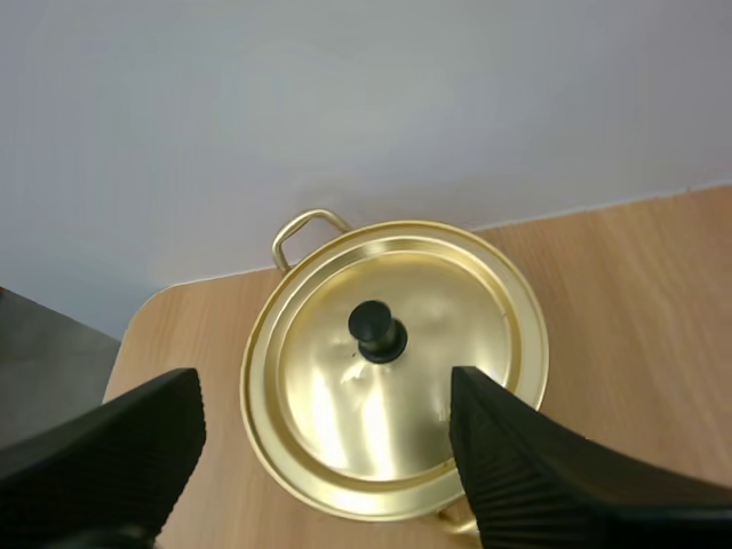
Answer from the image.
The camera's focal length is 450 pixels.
- Verify: the spot at (558,247) has smaller depth from the camera than the spot at (556,376). Yes or no?
= No.
- Depth-wise, the spot at (262,523) or the spot at (173,96): which comes first?
= spot at (173,96)
- Please report the distance between the lens and the spot at (219,90). Report lengths in inches. Leave out the unit.
= 9.6
- I'd like the distance from the camera to the spot at (694,102). Report lengths in inches. Leave out the unit.
= 10.0
- What is the depth value of the spot at (335,224), in inches? Leave out the unit.
= 11.8
- How far apart, point to point, are the spot at (335,224) and the spot at (262,523), in inches? Leave out the unit.
= 8.0
- Can you estimate how far the spot at (558,247) is from the spot at (219,90), in inches? Leave out the unit.
= 9.8
